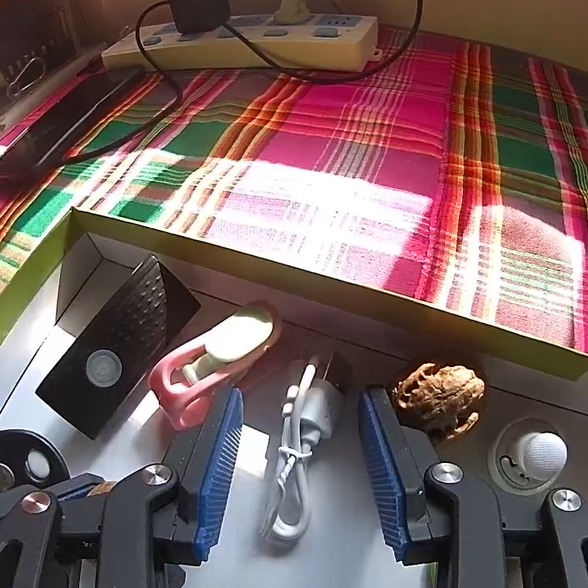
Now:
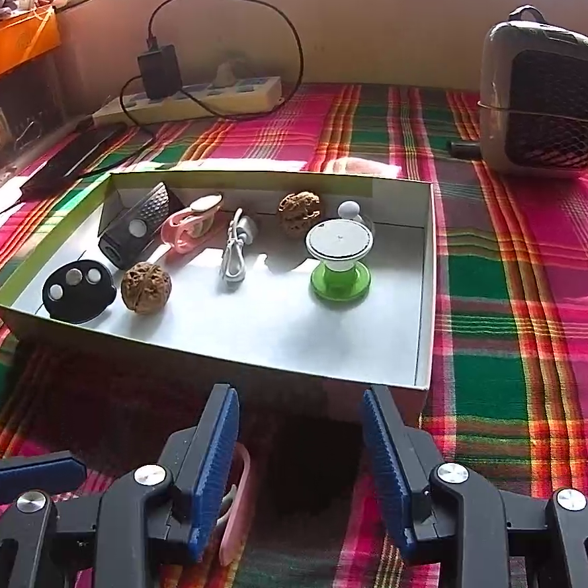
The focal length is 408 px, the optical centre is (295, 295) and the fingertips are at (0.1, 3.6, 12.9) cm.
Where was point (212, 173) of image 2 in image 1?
[252, 260]
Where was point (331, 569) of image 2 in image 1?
out of view
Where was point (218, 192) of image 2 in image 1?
[265, 304]
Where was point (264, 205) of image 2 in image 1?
[355, 331]
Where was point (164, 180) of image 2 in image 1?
[161, 247]
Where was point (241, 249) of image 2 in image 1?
[306, 468]
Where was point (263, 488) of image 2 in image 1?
out of view
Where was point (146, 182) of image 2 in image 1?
[133, 237]
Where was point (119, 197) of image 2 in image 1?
[93, 245]
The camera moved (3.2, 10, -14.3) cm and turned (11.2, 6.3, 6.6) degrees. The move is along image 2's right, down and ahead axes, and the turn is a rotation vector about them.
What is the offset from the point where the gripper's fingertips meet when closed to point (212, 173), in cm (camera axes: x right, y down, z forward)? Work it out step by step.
Same point in image 1: (252, 260)
Lens distortion: small
Without the rotation = (252, 260) rotated by (-11.2, -6.3, -6.6) degrees = (206, 348)
Shift in y = 348 − 173 = 175 px
Pixels from centre = 348 − 295 = 53 px
Depth = (focal length × move down − pixels from centre × move ahead) ÷ shift = (408 × 10 − 53 × (-14.3)) ÷ 175 = (4080 − (-757.9)) ÷ 175 = 4837.9 ÷ 175 = 27.6 cm
Right of the camera ≈ -5.9 cm
Down from the camera ≈ -8.7 cm
From the fingertips = (right, down, depth) − fingertips = (-5.9, -8.7, 27.6) − (0.1, 3.6, 12.9) = (-6.0, -12.3, 14.7) cm
Would closing now pinch that exact spot? no
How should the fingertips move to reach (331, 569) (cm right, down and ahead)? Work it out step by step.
Same point in image 1: out of view, so can't triangulate
Estimated depth ≈ 12.6 cm
Right of the camera ≈ 1.3 cm
Down from the camera ≈ 10.2 cm
From the fingertips = (right, down, depth) − fingertips = (1.3, 10.2, 12.6) − (0.1, 3.6, 12.9) = (1.2, 6.6, -0.3) cm
Would closing now pinch that exact spot? no
